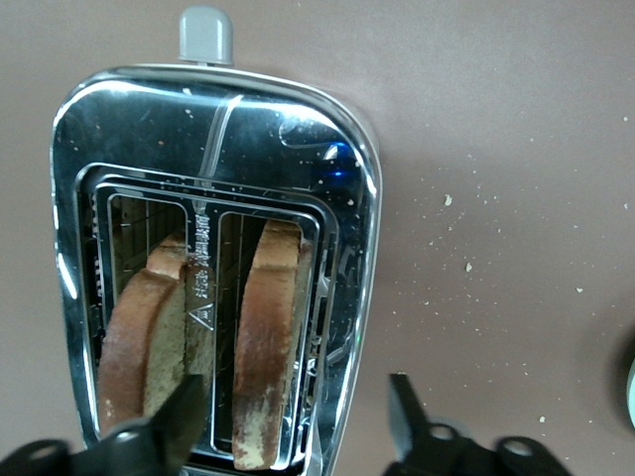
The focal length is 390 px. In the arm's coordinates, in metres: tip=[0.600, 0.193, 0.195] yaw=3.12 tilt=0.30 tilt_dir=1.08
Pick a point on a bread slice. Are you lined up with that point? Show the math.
Bread slice: at (274, 297)
Where the gripper would land: (298, 379)
Error right in the image ≈ -0.006 m
Error up in the image ≈ 0.047 m
Image right, in the arm's axes = (cos(yaw), sin(yaw)) = (cos(3.12), sin(3.12)) = (-1.000, 0.022)
Image up, in the arm's axes = (-sin(yaw), cos(yaw)) = (-0.022, -1.000)
Move = error right × image right + error up × image up = -0.006 × (-1.000, 0.022) + 0.047 × (-0.022, -1.000) = (0.005, -0.047) m
New position = tip + move = (0.600, 0.193) + (0.005, -0.047) = (0.605, 0.146) m
Distance to move = √(0.005² + (-0.047)²) = 0.047 m
Lined up (within 0.02 m)? 0.047 ≥ 0.02, so no
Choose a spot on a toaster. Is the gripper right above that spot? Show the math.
Toaster: at (203, 149)
Where the gripper would land: (298, 379)
Error right in the image ≈ -0.038 m
Error up in the image ≈ 0.098 m
Image right, in the arm's axes = (cos(yaw), sin(yaw)) = (cos(3.12), sin(3.12)) = (-1.000, 0.022)
Image up, in the arm's axes = (-sin(yaw), cos(yaw)) = (-0.022, -1.000)
Move = error right × image right + error up × image up = -0.038 × (-1.000, 0.022) + 0.098 × (-0.022, -1.000) = (0.036, -0.099) m
New position = tip + move = (0.600, 0.193) + (0.036, -0.099) = (0.636, 0.094) m
Distance to move = √(0.036² + (-0.099)²) = 0.105 m
Lined up (within 0.02 m)? 0.105 ≥ 0.02, so no
